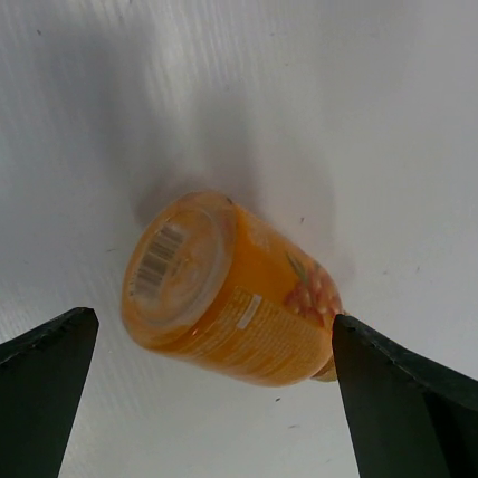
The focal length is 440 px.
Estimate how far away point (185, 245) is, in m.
0.159
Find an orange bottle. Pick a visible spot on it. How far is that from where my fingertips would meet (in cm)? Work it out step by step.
Where the fingertips would meet: at (210, 321), depth ≈ 14.9 cm
Orange bottle: at (222, 296), depth ≈ 13.8 cm
Forward = object depth - fingertip depth = 13.8 - 14.9 = -1.1 cm
Right of the fingertips ≈ 0.4 cm
Down from the fingertips ≈ -0.9 cm
Total distance = √(forward² + right² + down²) = √((-1.1)² + 0.4² + (-0.9)²) = 1.5 cm
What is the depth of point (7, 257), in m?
0.188
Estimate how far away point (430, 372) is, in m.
0.093
